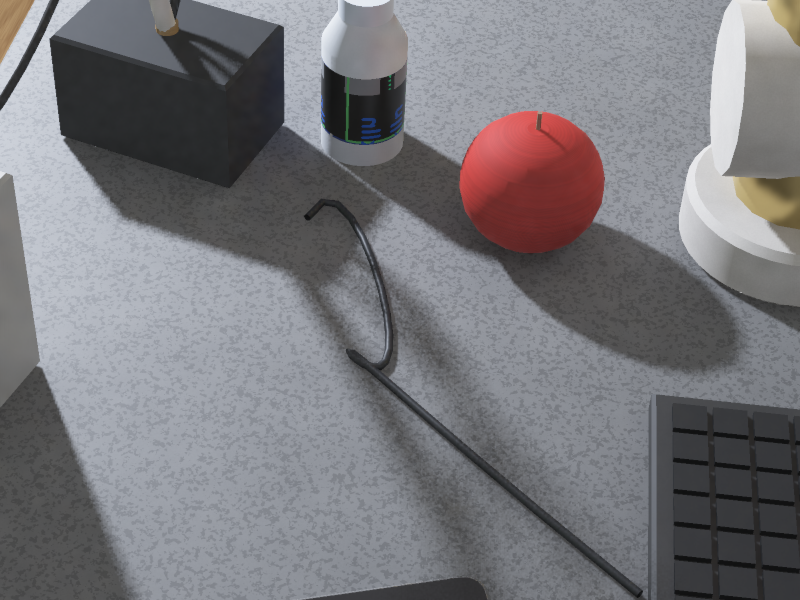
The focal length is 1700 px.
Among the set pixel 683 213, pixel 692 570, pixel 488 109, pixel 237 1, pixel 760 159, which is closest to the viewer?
pixel 692 570

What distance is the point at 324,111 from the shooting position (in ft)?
3.096

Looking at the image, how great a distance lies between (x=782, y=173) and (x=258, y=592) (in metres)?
0.335

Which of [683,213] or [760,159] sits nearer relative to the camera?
[760,159]

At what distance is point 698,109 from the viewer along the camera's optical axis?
39.56 inches

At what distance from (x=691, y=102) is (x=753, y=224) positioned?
6.21 inches

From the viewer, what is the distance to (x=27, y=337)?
808 millimetres

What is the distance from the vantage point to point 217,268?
885mm

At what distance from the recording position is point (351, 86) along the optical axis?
91.7 centimetres

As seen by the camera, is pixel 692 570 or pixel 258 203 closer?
pixel 692 570

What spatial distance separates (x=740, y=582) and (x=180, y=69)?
1.298ft

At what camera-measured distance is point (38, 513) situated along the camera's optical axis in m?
0.760

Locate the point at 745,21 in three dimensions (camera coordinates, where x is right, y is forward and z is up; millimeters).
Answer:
(167, 821, 135)

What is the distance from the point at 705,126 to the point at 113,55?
344 millimetres

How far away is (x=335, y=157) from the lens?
955 millimetres

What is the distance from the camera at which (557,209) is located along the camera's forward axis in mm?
859

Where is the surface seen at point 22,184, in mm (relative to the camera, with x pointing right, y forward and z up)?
(-207, 929, 63)
